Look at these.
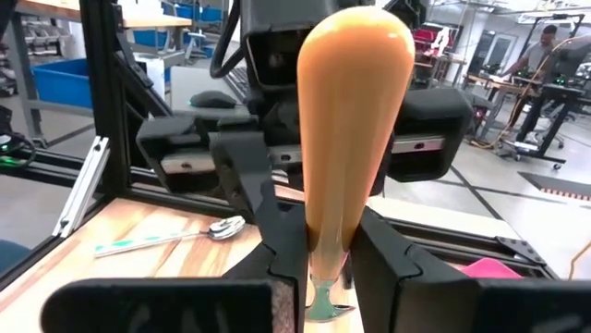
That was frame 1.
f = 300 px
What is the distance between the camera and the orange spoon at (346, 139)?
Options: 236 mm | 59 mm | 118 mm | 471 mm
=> 59 mm
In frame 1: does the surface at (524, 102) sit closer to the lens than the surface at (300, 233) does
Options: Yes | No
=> No
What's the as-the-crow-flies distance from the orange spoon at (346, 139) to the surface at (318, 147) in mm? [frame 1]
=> 7 mm
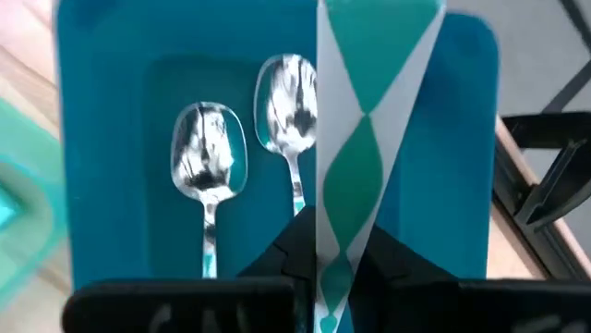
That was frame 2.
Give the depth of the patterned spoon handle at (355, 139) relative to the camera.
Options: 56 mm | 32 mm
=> 56 mm
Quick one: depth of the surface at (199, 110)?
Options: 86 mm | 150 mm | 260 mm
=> 150 mm
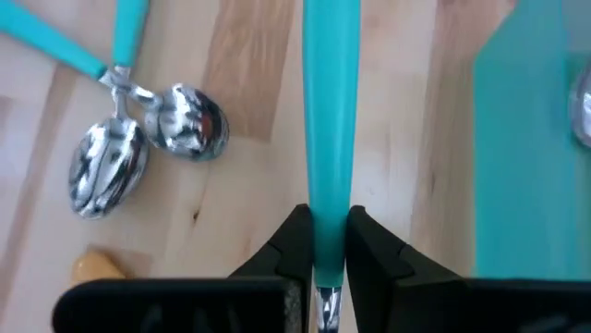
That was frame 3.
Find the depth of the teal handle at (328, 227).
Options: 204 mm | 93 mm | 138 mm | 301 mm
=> 93 mm
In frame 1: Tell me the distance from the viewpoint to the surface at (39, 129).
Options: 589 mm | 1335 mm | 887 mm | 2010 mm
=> 2010 mm
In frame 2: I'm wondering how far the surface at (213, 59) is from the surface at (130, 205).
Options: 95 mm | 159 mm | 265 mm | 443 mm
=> 95 mm
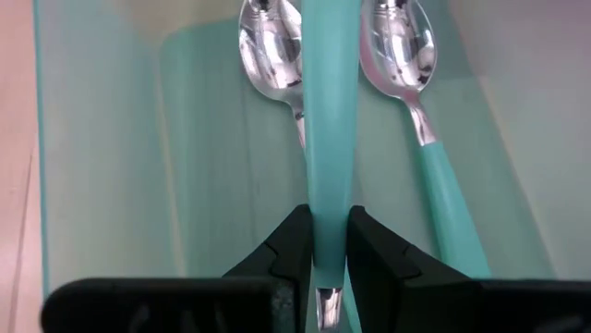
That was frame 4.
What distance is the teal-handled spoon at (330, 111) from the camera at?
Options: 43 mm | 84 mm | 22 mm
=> 84 mm
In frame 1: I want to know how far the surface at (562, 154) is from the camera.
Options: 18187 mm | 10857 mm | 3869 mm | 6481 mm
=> 3869 mm
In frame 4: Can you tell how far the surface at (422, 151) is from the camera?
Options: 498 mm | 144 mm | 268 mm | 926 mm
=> 144 mm
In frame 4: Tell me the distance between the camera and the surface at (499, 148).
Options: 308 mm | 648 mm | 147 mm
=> 147 mm
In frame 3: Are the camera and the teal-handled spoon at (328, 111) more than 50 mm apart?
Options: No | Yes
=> Yes
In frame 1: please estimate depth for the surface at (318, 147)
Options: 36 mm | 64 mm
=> 64 mm
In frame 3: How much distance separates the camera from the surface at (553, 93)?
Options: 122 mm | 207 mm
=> 122 mm
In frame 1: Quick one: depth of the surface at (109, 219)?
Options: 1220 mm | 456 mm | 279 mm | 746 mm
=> 456 mm
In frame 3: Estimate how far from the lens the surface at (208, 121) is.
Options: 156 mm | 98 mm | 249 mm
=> 156 mm
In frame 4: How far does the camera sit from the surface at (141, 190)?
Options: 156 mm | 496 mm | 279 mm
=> 156 mm
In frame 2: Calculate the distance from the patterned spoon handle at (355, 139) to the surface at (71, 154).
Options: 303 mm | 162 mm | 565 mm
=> 162 mm
